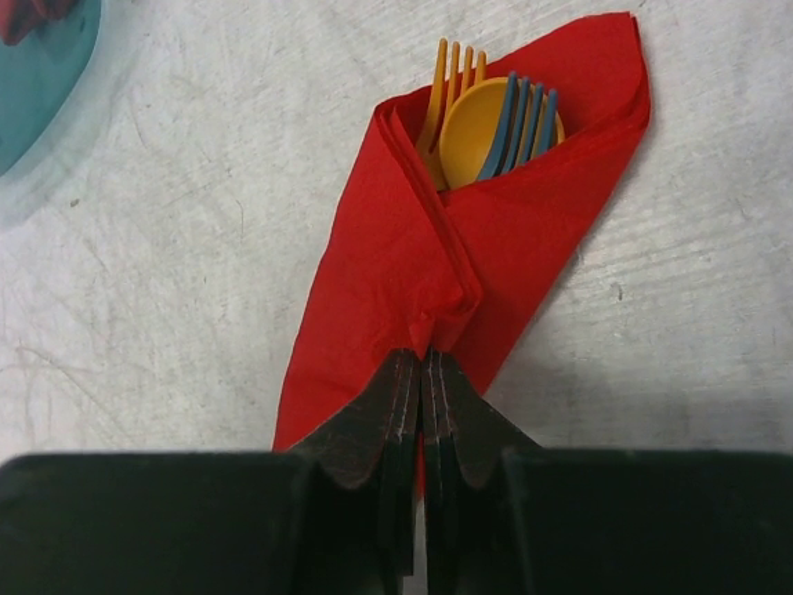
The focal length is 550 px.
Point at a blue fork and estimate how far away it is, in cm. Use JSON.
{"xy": [516, 145], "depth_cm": 16.6}
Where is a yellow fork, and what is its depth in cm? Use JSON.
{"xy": [440, 106], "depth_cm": 17.9}
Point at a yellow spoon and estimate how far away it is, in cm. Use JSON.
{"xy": [473, 118], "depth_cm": 17.0}
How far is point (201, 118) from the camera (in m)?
0.268
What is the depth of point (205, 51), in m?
0.267
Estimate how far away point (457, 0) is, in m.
0.190
